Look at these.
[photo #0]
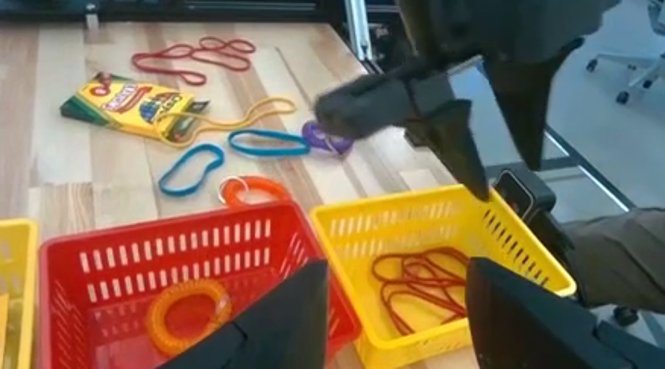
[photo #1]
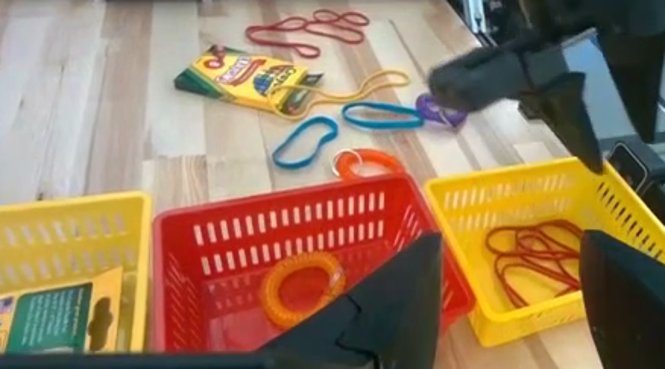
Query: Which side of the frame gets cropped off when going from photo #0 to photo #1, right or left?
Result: Right.
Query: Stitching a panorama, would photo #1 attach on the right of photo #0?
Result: No.
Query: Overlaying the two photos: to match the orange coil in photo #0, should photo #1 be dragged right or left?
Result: Left.
